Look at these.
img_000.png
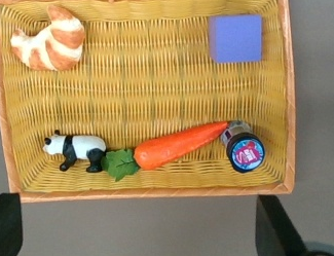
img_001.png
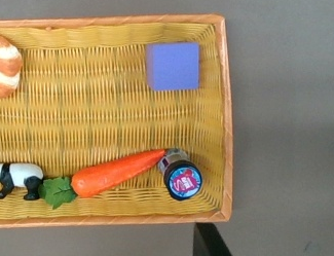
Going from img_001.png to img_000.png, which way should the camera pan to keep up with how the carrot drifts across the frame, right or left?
Right.
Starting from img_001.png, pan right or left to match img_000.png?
Left.
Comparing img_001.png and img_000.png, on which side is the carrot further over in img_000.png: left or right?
Right.
